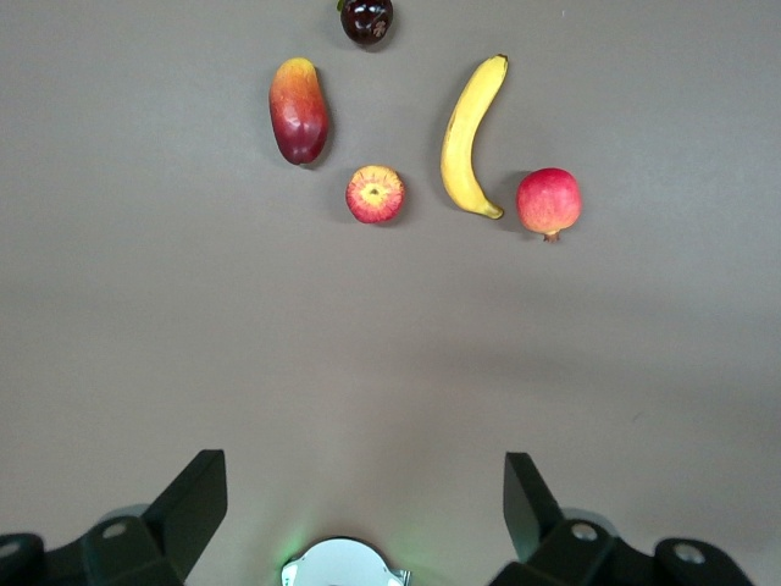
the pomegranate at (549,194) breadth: 7.6 centimetres
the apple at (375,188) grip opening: 6.9 centimetres
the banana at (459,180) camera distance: 57.5 centimetres
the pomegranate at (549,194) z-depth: 54.1 centimetres
